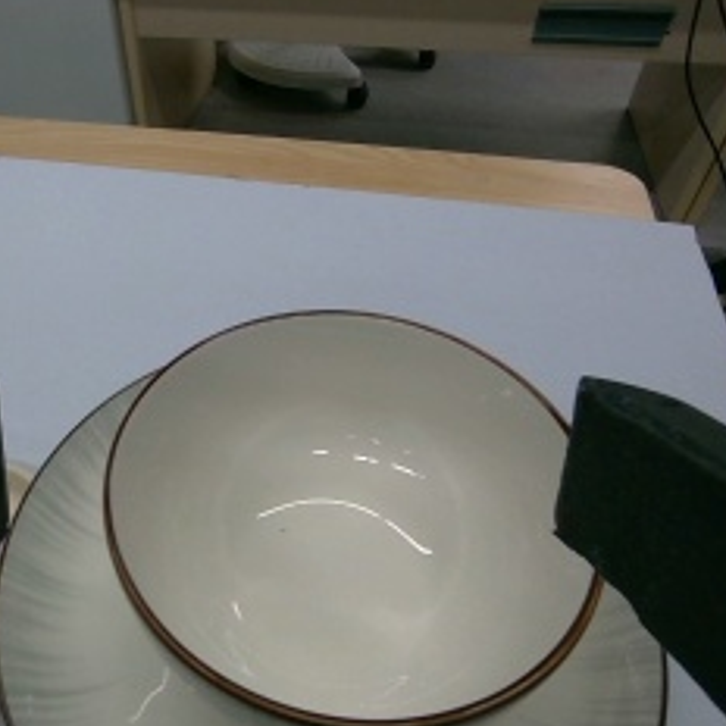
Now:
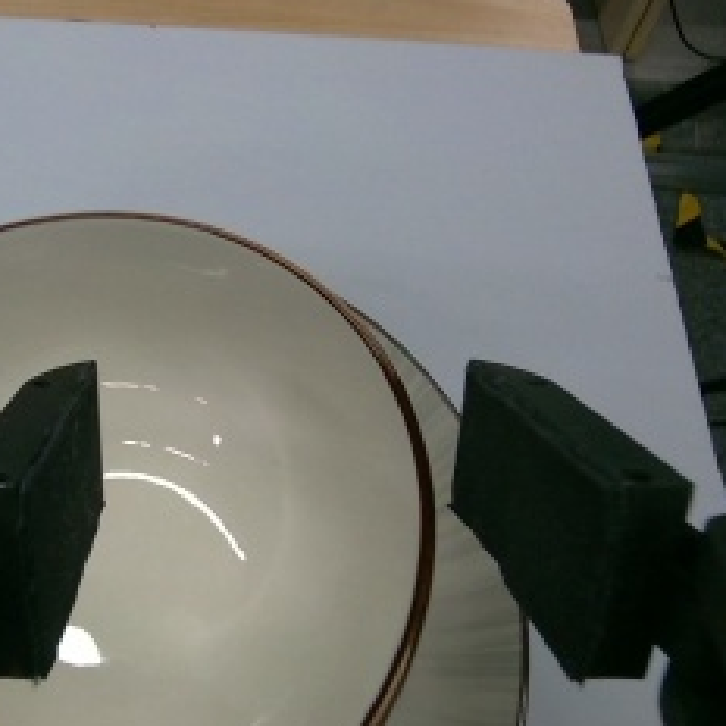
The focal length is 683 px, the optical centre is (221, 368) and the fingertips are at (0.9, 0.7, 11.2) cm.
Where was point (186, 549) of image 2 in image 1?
[384, 560]
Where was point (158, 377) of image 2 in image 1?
[378, 435]
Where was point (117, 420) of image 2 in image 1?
[337, 463]
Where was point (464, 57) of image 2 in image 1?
[561, 221]
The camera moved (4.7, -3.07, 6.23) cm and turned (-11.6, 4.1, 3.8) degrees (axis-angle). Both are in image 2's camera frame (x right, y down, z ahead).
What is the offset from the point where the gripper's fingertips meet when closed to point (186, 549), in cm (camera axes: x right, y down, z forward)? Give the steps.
In image 1: (384, 560)
Lens distortion: small
Without the rotation = (384, 560) rotated by (11.6, -4.1, -3.8) degrees = (336, 406)
Disparity in x = 336 - 186 = 150 px
Pixels from centre = 336 - 221 = 115 px
Depth = (focal length * move right - pixels from centre * move ahead) / disparity = (683 * 4.7 - 115 * 6.23) / 150 = (3210.1 - 716.45) / 150 = 2493.65 / 150 = 16.6 cm
Right of the camera = (x - centre x) * depth / focal length = (186 - 221) * 16.6 / 683 = -0.9 cm
Down from the camera = (y - centre y) * depth / focal length = (549 - 368) * 16.6 / 683 = 4.4 cm
From the fingertips = (right, down, depth) - fingertips = (-0.9, 4.4, 16.6) - (0.9, 0.7, 11.2) = (-1.8, 3.7, 5.4) cm
Is that point where the fingertips would close? no
